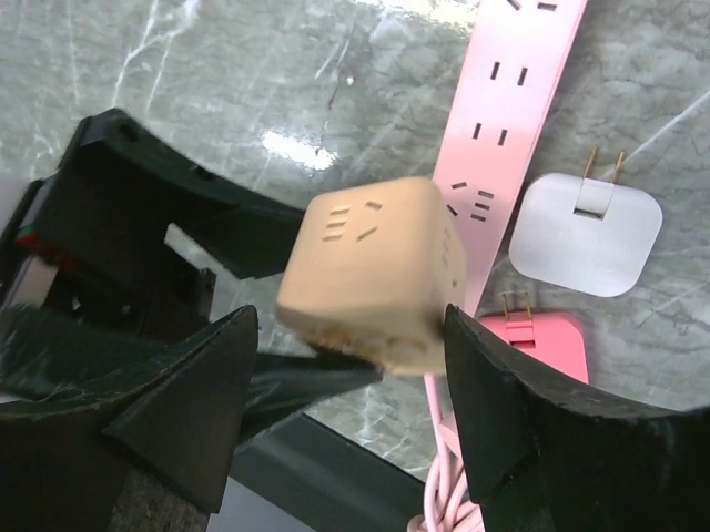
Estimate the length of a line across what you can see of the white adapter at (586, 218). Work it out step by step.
Real size ≈ 6.5 cm
Endpoints: (523, 200), (656, 238)
Size in pixels = √((656 − 523)² + (238 − 200)²) = 138 px
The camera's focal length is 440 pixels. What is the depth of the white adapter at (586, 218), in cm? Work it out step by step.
Depth = focal length × real size / size in pixels = 440 × 6.5 / 138 = 20.7 cm
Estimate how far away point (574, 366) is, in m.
0.24
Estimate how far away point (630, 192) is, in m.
0.21
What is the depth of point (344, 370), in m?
0.16
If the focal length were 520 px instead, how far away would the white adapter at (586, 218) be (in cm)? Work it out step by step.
Depth = focal length × real size / size in pixels = 520 × 6.5 / 138 = 24.5 cm
